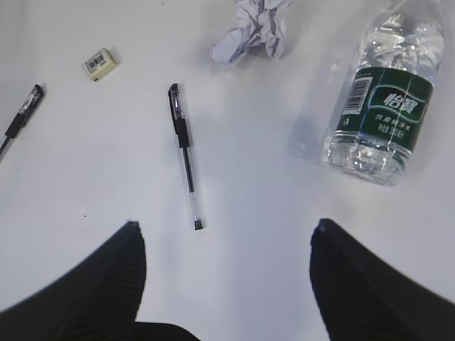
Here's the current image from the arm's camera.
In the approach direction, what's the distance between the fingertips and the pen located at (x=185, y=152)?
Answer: roughly 0.227 metres
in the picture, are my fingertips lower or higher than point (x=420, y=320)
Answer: higher
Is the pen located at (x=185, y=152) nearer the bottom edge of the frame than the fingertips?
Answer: no
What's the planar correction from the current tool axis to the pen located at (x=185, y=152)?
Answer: 0.037 metres left; 0.070 metres down
